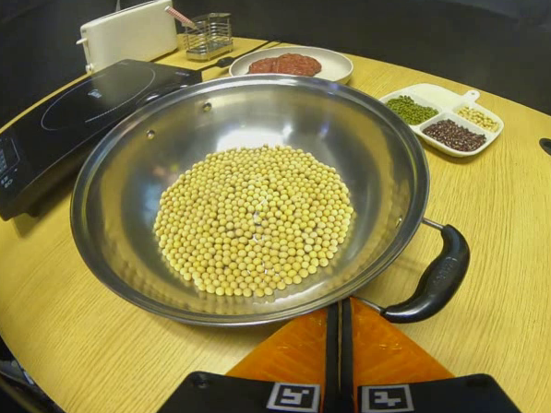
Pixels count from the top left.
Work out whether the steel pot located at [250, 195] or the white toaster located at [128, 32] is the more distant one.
white toaster
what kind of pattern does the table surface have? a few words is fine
light wood grain
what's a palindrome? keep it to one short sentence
it's a word or phrase that reads the same forwards and backwards, like "level".
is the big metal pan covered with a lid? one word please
no
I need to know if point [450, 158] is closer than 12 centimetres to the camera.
No
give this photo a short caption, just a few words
big metal pan of dried beans
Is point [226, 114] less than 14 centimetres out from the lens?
No
